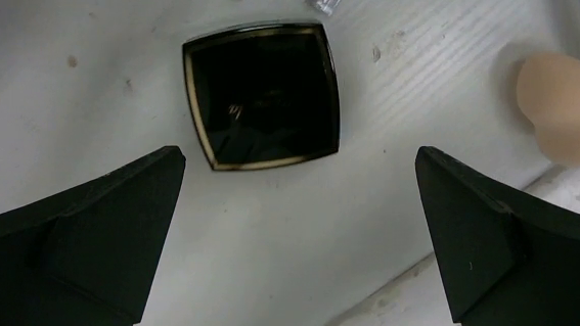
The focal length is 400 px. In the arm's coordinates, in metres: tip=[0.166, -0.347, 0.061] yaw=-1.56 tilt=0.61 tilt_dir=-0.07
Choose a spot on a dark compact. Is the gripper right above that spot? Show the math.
Dark compact: at (262, 88)
Where the gripper would land: (303, 126)
Offset right in the picture ≈ -0.018 m
Offset up in the picture ≈ 0.018 m
Picture right, in the arm's axes = (cos(yaw), sin(yaw)) = (cos(-1.56), sin(-1.56)) = (0.011, -1.000)
Picture up, in the arm's axes = (-sin(yaw), cos(yaw)) = (1.000, 0.011)
Move = offset right × picture right + offset up × picture up = -0.018 × (0.011, -1.000) + 0.018 × (1.000, 0.011) = (0.018, 0.018) m
Goal = tip + move = (0.166, -0.347) + (0.018, 0.018) = (0.184, -0.329) m
Distance to move = √(0.018² + 0.018²) = 0.025 m
Lined up (within 0.02 m)? 0.025 ≥ 0.02, so no
